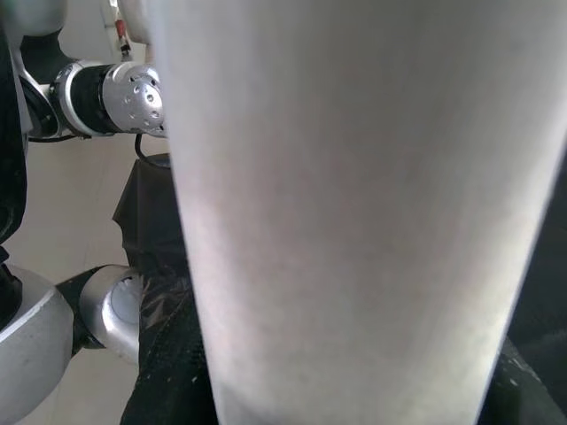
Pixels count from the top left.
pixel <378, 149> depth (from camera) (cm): 4.3
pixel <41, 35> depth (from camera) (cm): 31.2
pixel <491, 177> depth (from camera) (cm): 4.5
